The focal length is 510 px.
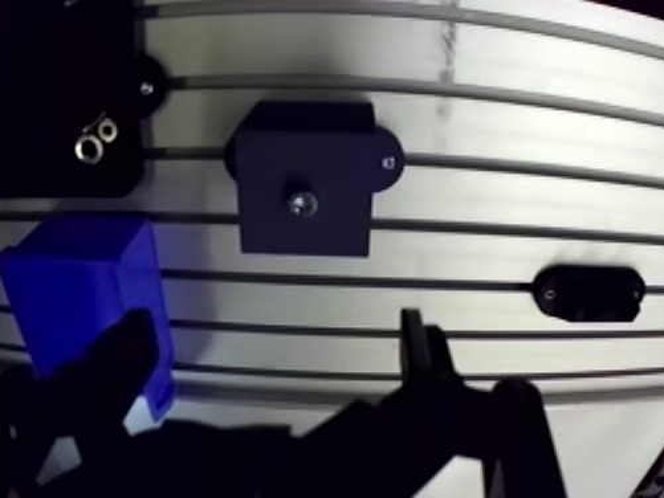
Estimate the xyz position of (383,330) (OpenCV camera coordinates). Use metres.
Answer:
(0.042, 0.067, 0.415)

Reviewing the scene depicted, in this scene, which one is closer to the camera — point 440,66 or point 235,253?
point 440,66

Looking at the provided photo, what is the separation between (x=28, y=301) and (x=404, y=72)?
31.0 centimetres

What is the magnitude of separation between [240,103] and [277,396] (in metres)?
0.26

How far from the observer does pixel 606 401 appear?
1.430 feet

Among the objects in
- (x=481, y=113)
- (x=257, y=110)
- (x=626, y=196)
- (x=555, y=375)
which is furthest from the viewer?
(x=555, y=375)

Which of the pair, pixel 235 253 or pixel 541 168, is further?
pixel 235 253

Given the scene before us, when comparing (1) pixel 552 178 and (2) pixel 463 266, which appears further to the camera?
(2) pixel 463 266

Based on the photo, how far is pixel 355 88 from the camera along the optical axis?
1.040 feet

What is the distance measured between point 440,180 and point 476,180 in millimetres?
25

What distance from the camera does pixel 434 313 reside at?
1.307ft

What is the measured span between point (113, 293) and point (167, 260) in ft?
0.23

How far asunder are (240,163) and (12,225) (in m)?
0.25

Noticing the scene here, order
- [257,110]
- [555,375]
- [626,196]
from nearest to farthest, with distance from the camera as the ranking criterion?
[257,110], [626,196], [555,375]

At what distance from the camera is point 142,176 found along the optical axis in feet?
1.14

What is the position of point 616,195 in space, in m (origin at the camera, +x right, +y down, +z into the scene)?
(0.214, -0.042, 0.338)

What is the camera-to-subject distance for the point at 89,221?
13.99 inches

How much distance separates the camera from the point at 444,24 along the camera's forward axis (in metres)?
0.29

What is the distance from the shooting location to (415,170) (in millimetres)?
339

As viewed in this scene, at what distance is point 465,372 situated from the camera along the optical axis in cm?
42.9

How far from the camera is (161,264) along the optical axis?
38.4 centimetres

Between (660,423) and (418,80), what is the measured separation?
1.476 feet

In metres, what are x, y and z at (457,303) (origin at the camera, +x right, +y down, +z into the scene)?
(0.100, 0.044, 0.394)
